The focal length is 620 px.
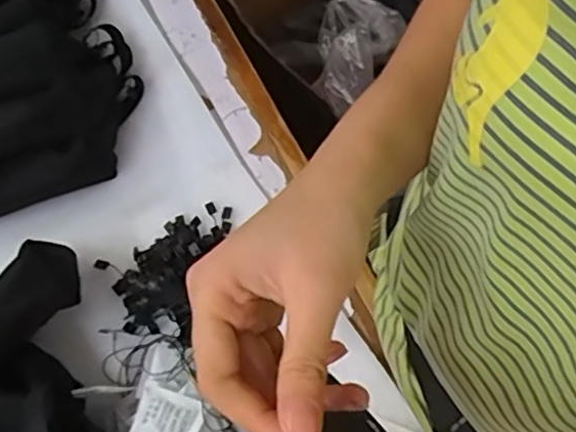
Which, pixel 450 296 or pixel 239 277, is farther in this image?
pixel 450 296

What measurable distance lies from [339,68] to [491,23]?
62.6 centimetres

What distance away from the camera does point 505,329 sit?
281 mm

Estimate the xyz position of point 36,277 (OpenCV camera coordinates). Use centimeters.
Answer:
(-16.4, 4.0, 40.6)

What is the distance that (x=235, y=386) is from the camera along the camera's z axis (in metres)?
0.237

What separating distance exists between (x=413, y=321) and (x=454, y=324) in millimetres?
40

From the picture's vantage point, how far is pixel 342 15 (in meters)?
1.031

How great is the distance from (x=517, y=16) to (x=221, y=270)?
0.482 feet

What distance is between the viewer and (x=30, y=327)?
1.325ft

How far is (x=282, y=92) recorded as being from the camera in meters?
0.772

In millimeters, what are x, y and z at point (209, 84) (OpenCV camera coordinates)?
(-71, -118, 563)

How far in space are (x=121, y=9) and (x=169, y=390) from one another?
15.28 inches

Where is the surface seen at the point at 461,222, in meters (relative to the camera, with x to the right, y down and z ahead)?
(0.082, 0.003, 0.289)

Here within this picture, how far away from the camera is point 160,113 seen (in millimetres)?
551

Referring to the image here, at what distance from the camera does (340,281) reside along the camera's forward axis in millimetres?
242

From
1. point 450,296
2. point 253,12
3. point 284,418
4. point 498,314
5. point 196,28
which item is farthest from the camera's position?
point 253,12

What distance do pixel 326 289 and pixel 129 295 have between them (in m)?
0.271

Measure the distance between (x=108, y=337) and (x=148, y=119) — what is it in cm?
19.5

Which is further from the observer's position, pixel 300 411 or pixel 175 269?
pixel 175 269

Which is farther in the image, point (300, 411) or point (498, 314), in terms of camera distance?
point (498, 314)

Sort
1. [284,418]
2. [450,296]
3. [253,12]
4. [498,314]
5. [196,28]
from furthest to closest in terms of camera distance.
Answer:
1. [253,12]
2. [196,28]
3. [450,296]
4. [498,314]
5. [284,418]

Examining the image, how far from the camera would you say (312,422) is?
226 millimetres

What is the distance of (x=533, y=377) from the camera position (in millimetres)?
273
